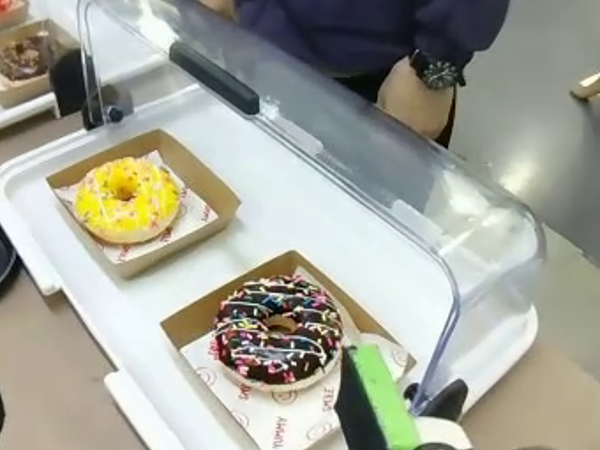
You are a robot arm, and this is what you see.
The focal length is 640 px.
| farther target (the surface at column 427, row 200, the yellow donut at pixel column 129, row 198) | the yellow donut at pixel column 129, row 198 |
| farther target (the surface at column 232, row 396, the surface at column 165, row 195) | the surface at column 165, row 195 |
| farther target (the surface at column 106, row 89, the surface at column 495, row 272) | the surface at column 106, row 89 |
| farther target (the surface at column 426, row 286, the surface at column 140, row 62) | the surface at column 140, row 62 |
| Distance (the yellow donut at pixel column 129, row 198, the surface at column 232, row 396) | 0.22 m |
